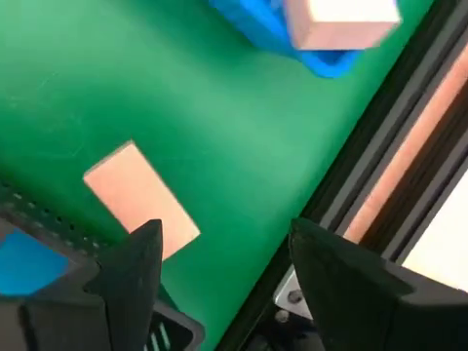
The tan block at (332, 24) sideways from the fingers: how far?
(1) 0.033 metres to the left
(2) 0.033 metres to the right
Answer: 2
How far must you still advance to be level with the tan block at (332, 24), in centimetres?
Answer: 1.1 centimetres
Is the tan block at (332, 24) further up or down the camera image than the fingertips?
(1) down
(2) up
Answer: 2
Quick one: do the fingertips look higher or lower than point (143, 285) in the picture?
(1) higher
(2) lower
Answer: 1
